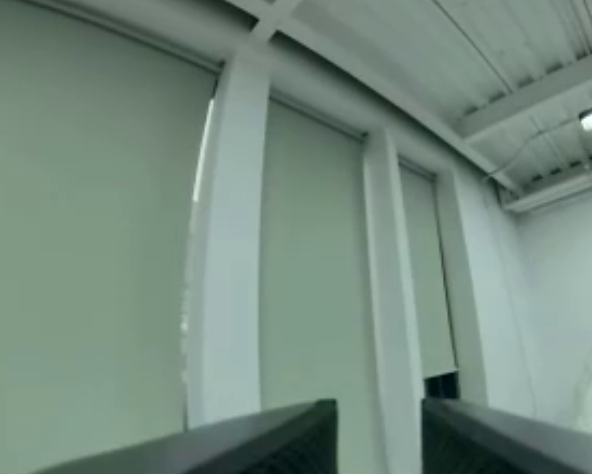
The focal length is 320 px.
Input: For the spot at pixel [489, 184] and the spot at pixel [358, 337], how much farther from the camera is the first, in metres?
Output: Close to 1.26 m.
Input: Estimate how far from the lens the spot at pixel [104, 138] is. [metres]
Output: Roughly 1.19 m from the viewpoint.
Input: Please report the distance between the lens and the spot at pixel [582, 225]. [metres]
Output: Around 2.48 m.
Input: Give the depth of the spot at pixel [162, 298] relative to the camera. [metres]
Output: Approximately 1.17 m.
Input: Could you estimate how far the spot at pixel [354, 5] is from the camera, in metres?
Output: Looks like 1.51 m.
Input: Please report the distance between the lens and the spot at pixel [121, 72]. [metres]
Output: I'd estimate 1.29 m.
